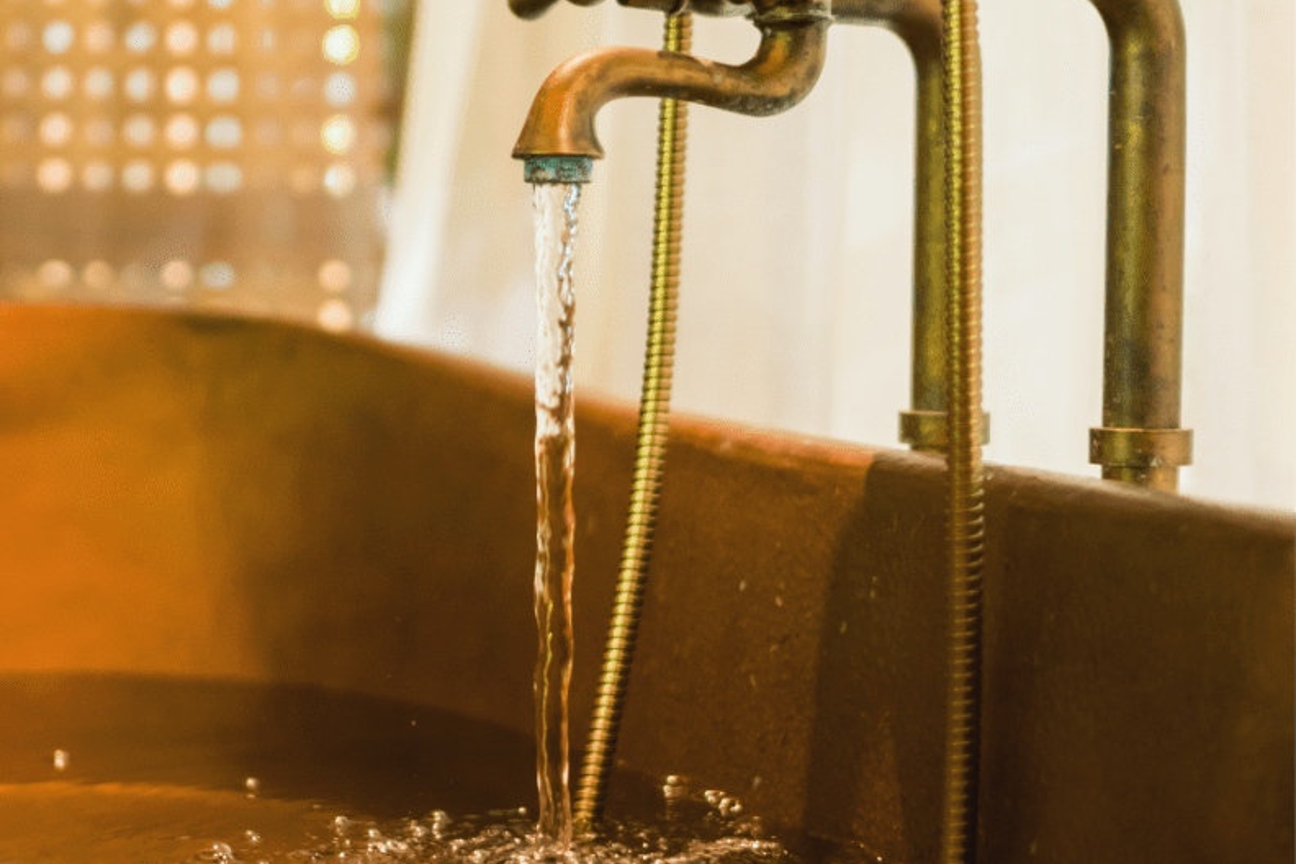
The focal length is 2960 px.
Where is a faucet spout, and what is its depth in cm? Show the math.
Pixel: (678, 82)
Edge pixels: (521, 125), (823, 46)
Span in pixels = √((823 − 521)² + (125 − 46)²) = 312 px
Real span ≈ 12.5 cm
Distance from the camera = focal length × real span / span in pixels = 2960 × 12.5 / 312 = 118.6 cm
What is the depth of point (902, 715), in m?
1.245
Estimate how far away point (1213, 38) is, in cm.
148.6
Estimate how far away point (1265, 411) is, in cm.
146.4
